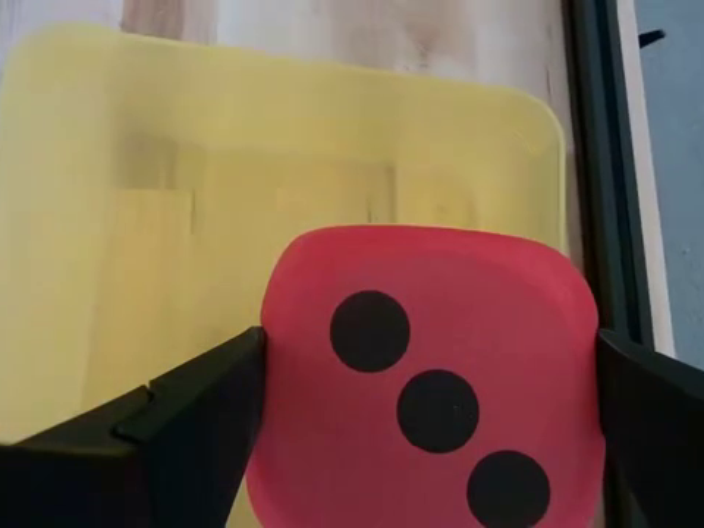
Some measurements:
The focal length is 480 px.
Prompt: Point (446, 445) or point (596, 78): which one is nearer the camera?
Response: point (446, 445)

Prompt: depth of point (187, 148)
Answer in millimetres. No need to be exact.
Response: 225 mm

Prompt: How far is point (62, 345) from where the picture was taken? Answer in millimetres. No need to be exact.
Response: 206 mm

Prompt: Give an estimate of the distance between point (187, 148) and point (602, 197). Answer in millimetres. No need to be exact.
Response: 197 mm

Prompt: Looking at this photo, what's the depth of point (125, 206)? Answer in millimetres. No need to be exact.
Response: 219 mm

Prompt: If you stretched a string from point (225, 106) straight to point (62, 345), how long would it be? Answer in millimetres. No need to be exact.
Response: 121 mm

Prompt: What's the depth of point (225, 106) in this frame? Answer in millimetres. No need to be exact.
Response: 208 mm

